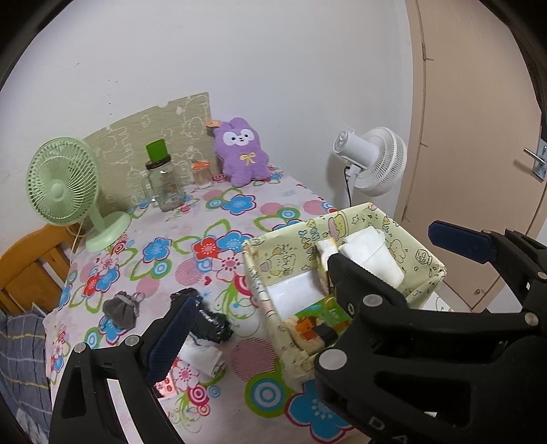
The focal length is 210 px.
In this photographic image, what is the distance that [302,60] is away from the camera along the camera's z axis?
536mm

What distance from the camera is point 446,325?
0.044 m

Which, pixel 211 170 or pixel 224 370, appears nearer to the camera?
pixel 224 370

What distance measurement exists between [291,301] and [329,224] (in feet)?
0.374

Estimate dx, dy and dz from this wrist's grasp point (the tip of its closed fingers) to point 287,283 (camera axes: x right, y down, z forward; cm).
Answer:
(1.7, 2.9, 16.3)

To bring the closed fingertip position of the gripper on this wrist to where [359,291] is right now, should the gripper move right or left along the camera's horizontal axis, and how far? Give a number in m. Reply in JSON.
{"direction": "right", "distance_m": 0.034}

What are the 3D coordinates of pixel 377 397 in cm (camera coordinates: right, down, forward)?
(2.5, 3.9, 3.6)

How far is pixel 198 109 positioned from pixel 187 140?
102 millimetres

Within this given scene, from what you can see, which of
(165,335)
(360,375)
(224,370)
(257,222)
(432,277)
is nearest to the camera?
(360,375)

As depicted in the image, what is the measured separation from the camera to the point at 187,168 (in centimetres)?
60.8

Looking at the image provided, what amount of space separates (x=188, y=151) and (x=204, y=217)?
0.270 metres

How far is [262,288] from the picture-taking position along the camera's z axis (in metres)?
0.189

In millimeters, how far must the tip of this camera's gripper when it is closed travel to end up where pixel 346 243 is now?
137

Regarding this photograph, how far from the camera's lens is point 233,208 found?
48.6 centimetres

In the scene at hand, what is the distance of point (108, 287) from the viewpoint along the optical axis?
32.3cm

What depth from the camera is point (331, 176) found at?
0.901m

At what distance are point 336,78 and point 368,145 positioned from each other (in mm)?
308

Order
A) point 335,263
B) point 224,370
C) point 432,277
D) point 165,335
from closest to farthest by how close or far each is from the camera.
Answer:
point 165,335, point 335,263, point 432,277, point 224,370

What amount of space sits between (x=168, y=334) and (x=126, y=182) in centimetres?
65.3

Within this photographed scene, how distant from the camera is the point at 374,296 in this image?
6.8cm

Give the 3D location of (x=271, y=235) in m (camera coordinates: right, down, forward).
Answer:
(-0.004, -0.004, 0.245)

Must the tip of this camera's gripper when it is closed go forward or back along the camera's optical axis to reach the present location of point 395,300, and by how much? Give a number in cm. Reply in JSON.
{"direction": "back", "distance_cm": 6.7}

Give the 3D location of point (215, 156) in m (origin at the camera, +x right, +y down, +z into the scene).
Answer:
(-0.196, -0.267, 0.630)

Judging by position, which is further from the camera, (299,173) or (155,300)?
(299,173)

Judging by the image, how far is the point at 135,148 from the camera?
48.5 centimetres

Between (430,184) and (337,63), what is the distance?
0.808m

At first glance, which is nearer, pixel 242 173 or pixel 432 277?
pixel 432 277
